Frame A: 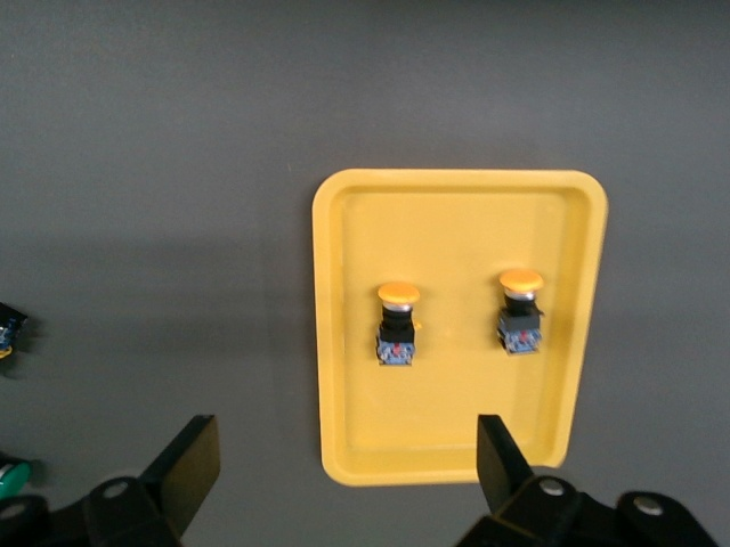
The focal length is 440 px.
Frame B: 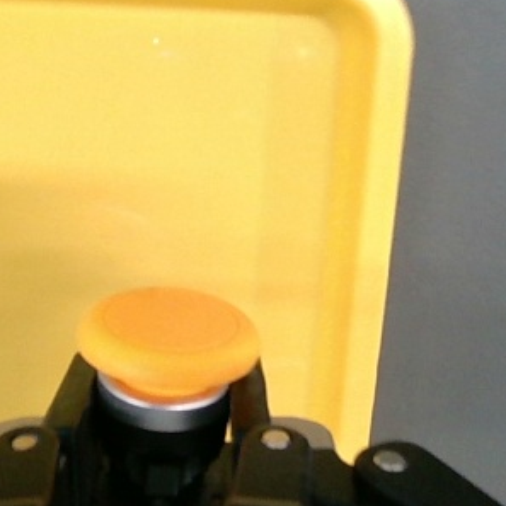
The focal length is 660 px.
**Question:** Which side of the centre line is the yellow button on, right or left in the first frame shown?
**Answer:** Right.

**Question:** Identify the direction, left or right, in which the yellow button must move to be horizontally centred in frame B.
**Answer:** Right.

